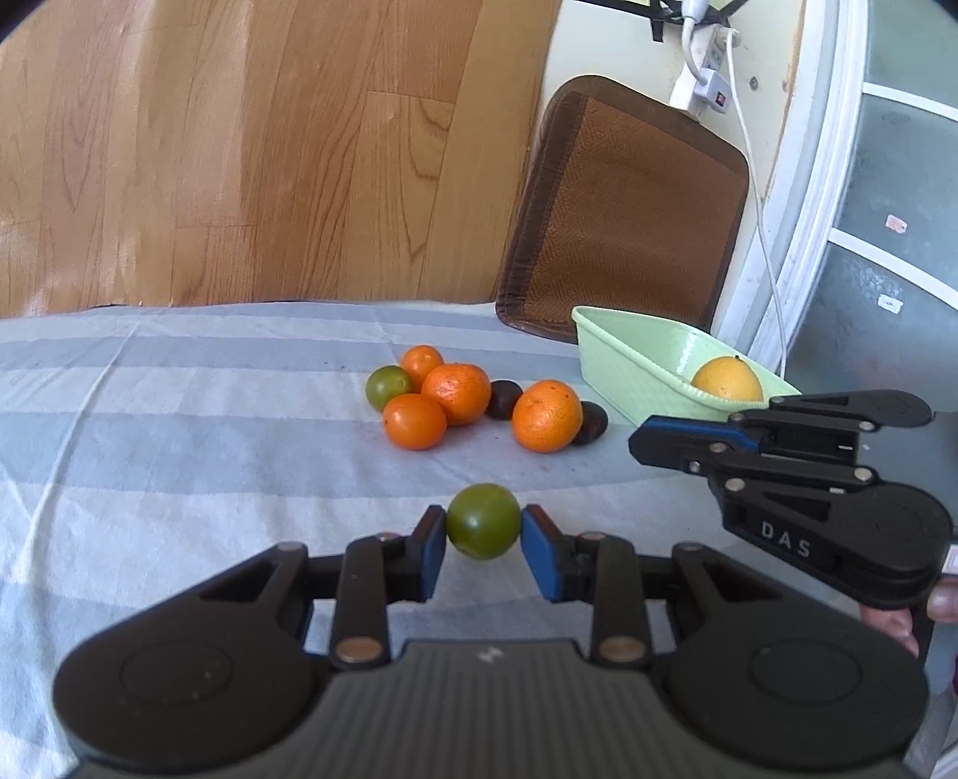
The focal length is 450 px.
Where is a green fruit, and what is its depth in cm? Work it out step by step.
Location: (484, 520)
Endpoints: (483, 483), (483, 559)
Apparent span = 559 − 483 = 76 px
Actual span ≈ 2.6 cm
Distance = focal length × actual span ÷ apparent span = 450 × 2.6 ÷ 76 = 15.4 cm
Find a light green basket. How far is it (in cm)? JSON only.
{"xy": [640, 361], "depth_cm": 27.9}
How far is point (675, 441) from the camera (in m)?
0.172
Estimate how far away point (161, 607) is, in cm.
5.8
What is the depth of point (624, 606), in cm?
7.1
